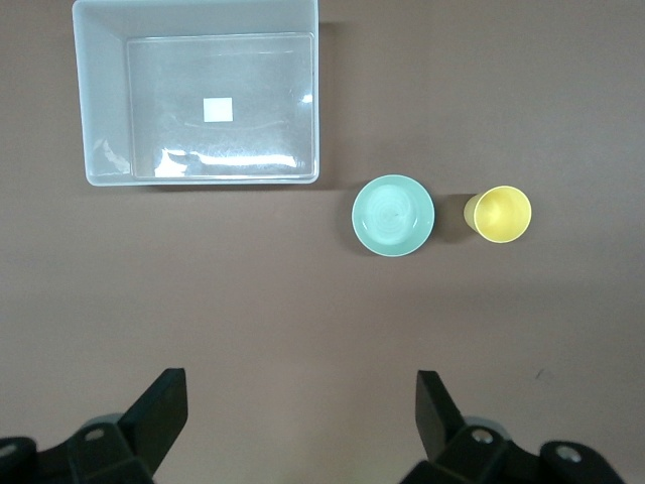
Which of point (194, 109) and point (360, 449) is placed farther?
point (360, 449)

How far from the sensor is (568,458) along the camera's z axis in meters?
0.093

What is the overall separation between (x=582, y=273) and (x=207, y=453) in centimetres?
69.4

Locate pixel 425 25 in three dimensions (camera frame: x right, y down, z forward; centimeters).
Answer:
(14.9, -32.8, 57.6)

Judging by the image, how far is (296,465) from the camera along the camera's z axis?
67.5cm

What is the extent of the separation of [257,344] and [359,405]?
7.87 inches

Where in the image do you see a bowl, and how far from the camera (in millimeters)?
[393,216], 611 millimeters

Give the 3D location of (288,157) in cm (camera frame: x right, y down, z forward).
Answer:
(-5.8, -13.8, 60.9)

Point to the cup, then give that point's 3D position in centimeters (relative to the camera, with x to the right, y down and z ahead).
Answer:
[500,214], at (26.4, -4.9, 58.9)

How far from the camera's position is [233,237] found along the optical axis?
62.9cm

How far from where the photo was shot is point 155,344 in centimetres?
65.8

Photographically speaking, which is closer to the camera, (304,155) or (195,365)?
(304,155)

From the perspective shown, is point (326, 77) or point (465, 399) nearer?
point (326, 77)

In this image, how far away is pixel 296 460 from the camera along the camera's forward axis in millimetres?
673

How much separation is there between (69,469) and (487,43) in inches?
26.35

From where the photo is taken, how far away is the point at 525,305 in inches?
24.44

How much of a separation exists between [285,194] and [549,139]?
412mm

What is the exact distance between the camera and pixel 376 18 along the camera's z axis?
578 mm

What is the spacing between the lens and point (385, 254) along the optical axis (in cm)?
58.0
